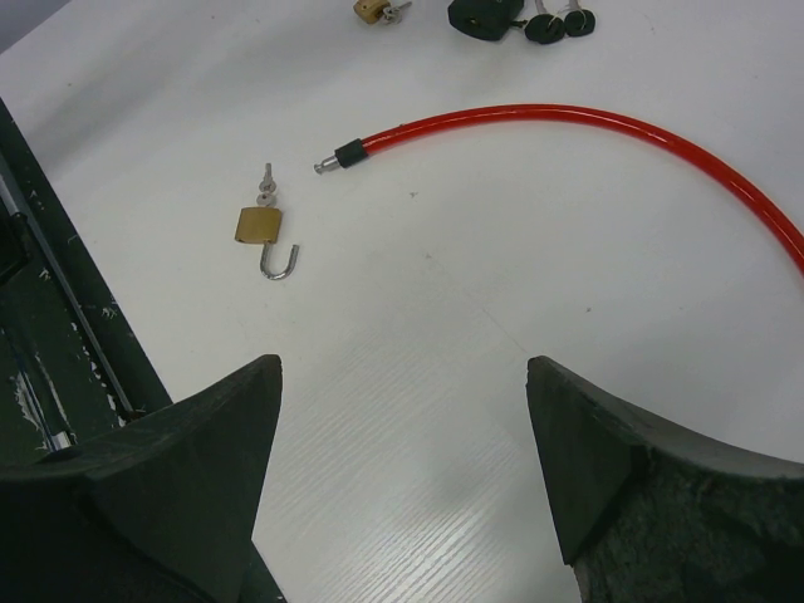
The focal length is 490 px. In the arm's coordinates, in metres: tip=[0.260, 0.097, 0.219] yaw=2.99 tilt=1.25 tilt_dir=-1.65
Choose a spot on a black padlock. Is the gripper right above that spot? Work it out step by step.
Black padlock: pixel (484, 19)
Going straight down, the gripper lands at: (471, 442)
Gap right in the image ≈ 0.033 m
Gap up in the image ≈ 0.366 m
Image right, in the arm's axes = (cos(yaw), sin(yaw)) = (cos(2.99), sin(2.99)) = (-0.989, 0.151)
Image up, in the arm's axes = (-sin(yaw), cos(yaw)) = (-0.151, -0.989)
Move = gap right × image right + gap up × image up = 0.033 × (-0.989, 0.151) + 0.366 × (-0.151, -0.989) = (-0.088, -0.357) m
Goal = tip + move = (0.260, 0.097) + (-0.088, -0.357) = (0.172, -0.260) m
Distance to move = √((-0.088)² + (-0.357)²) = 0.368 m
Lined up (within 0.02 m)? 0.368 ≥ 0.02, so no
